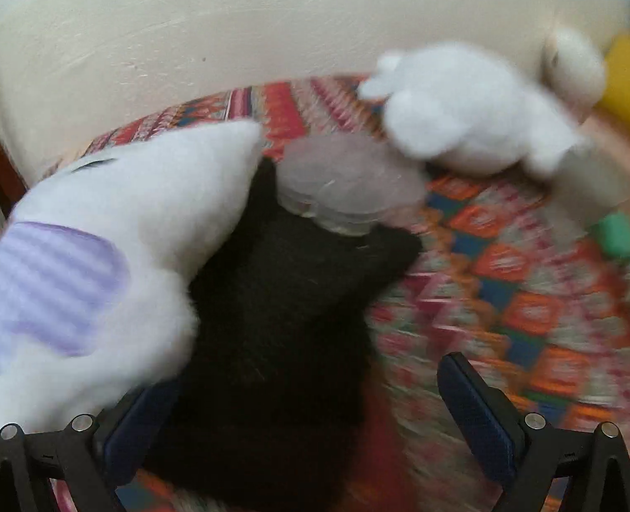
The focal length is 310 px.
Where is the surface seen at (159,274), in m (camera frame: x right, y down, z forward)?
(-0.051, 0.006, 0.094)

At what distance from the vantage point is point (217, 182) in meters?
0.134

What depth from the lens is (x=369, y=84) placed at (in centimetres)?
23.2

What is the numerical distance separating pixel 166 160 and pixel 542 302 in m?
0.214

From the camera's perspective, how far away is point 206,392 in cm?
12.4

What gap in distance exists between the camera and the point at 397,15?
15.90 inches

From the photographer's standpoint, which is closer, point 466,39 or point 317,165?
point 317,165

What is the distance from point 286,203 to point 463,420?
155 millimetres

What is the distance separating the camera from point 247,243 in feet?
0.566

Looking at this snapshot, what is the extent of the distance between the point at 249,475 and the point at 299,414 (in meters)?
0.034

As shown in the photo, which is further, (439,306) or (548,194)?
(548,194)

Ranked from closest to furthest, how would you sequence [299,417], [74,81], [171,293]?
1. [171,293]
2. [299,417]
3. [74,81]

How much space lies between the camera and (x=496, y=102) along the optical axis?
172mm

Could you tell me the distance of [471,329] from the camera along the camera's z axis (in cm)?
14.2

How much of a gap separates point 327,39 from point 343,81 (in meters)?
0.137

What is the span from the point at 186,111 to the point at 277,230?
298 mm

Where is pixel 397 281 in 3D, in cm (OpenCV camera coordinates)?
(4.5, 1.4, 16.5)

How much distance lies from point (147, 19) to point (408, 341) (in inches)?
22.53

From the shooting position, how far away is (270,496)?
0.315ft

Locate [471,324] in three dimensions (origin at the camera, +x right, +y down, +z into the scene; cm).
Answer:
(8.1, 3.5, 14.4)

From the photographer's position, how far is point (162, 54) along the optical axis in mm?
395

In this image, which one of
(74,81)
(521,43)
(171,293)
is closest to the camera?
(171,293)

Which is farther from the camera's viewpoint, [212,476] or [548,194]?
[548,194]
